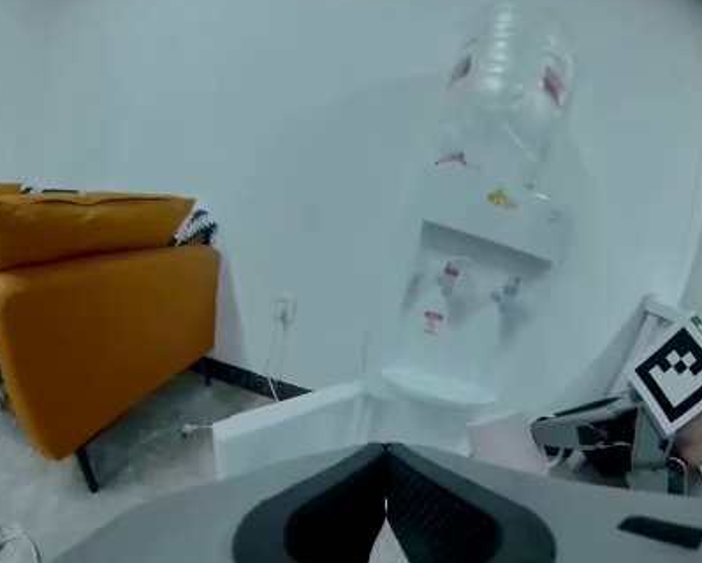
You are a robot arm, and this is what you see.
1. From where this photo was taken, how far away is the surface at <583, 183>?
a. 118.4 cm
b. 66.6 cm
b
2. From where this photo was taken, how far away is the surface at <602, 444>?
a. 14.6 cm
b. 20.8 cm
a
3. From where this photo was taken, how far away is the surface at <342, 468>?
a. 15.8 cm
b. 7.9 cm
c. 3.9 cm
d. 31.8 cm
b
